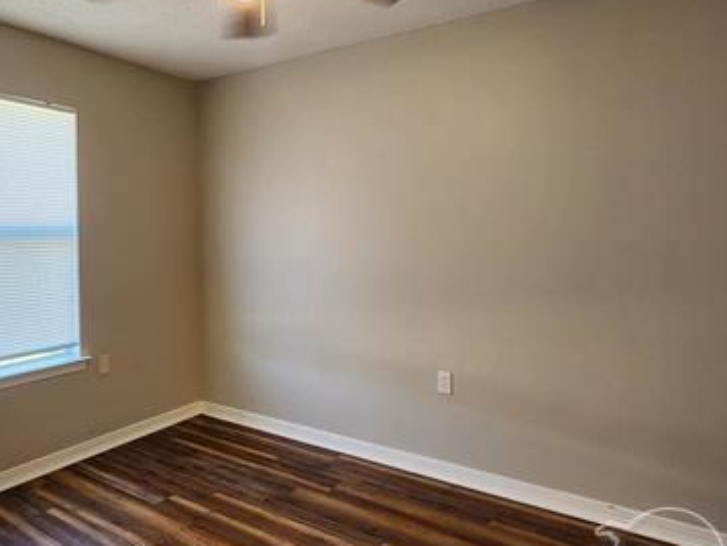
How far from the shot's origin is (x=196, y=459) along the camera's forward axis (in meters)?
3.09

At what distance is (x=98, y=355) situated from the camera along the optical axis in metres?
3.13

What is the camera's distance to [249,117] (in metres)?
3.52

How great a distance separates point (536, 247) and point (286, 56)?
188 centimetres

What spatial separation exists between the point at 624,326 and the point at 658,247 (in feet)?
1.23

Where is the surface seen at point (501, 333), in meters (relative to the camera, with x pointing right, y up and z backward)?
(0.66, -0.29, -2.84)

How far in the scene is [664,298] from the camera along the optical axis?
2497 millimetres

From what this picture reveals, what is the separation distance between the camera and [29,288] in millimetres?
2774

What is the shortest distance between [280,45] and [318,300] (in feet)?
5.12

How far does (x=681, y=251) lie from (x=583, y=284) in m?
0.40

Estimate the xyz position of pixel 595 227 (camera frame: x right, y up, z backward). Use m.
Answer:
(1.02, 0.22, -2.60)

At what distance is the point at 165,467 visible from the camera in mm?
2959

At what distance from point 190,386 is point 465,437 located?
1.98 metres

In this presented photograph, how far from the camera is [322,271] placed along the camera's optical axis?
3341mm

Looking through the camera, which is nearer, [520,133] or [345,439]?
[520,133]

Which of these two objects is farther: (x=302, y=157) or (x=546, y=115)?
(x=302, y=157)

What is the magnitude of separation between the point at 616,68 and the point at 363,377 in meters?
2.04

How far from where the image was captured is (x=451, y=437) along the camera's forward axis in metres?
3.02

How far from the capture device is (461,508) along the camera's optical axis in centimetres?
272

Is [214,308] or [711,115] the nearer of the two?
[711,115]

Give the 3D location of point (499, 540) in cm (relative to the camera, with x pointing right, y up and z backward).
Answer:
(55, -112, -246)
